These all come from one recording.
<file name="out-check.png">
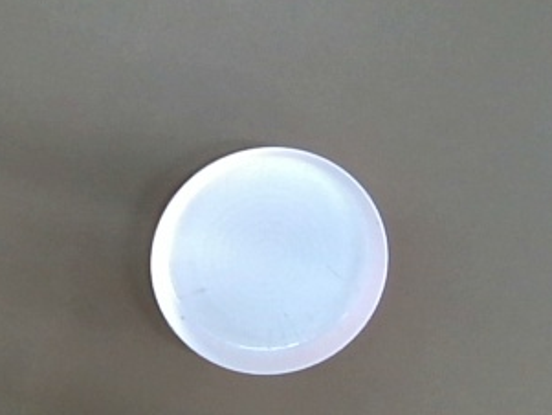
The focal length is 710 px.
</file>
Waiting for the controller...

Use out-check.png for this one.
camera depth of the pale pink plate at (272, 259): 57cm
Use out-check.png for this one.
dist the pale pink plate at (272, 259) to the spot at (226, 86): 14cm
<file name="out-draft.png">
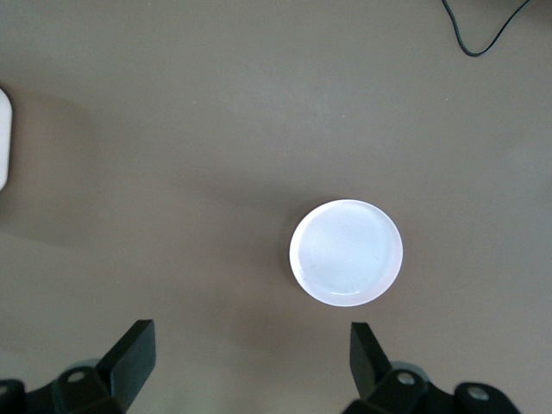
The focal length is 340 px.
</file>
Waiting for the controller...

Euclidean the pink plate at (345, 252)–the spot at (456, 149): 24cm
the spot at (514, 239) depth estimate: 55cm
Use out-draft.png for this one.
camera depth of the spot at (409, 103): 52cm
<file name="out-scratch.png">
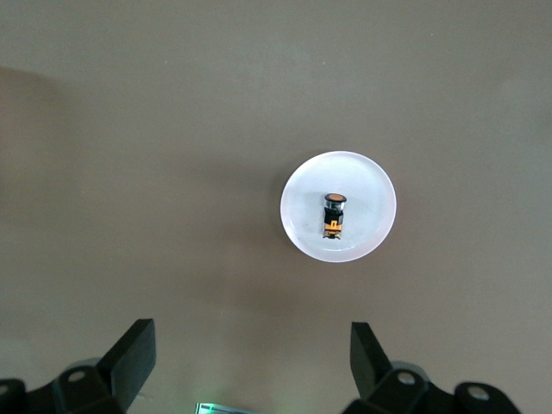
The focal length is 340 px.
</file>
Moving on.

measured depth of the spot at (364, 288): 59cm
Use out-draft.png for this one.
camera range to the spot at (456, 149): 53cm
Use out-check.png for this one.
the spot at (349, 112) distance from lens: 56cm
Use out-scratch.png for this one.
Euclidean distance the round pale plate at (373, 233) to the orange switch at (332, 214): 9cm
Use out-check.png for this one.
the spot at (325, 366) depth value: 60cm
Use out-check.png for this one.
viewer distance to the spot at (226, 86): 54cm
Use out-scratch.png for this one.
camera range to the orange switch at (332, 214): 52cm
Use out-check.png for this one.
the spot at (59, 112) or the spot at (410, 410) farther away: the spot at (410, 410)
